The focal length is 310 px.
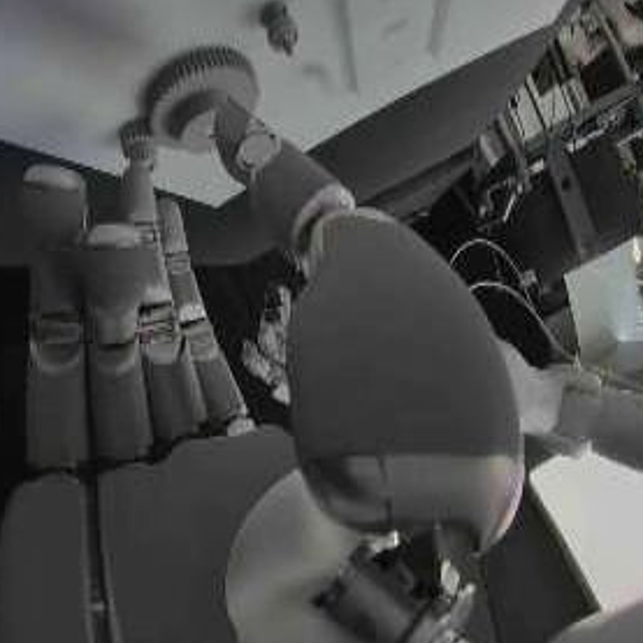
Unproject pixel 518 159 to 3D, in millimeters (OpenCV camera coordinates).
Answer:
(680, -392, 891)

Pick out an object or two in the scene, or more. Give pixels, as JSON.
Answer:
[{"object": "pale floor", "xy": [625, 516]}]

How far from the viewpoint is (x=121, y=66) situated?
0.093m

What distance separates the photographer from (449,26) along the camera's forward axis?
167mm

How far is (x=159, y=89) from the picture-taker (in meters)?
0.112

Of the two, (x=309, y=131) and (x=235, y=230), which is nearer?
(x=309, y=131)

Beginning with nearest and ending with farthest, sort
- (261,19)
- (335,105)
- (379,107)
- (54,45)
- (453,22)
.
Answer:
(54,45)
(261,19)
(453,22)
(335,105)
(379,107)

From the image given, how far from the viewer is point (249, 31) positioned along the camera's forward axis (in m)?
0.113

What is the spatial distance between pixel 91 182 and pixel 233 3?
0.451 feet

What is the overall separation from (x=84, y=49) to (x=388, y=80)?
207 millimetres

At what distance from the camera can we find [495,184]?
1.173 metres

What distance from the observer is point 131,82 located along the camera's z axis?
0.341 feet

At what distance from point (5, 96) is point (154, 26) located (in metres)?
0.069

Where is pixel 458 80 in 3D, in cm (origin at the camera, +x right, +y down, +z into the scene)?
(15.1, -18.8, 26.9)

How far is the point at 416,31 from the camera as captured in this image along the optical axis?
6.24 inches

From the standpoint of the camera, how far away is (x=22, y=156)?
102 mm

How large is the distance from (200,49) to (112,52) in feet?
0.133

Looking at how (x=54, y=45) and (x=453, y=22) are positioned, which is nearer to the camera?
(x=54, y=45)
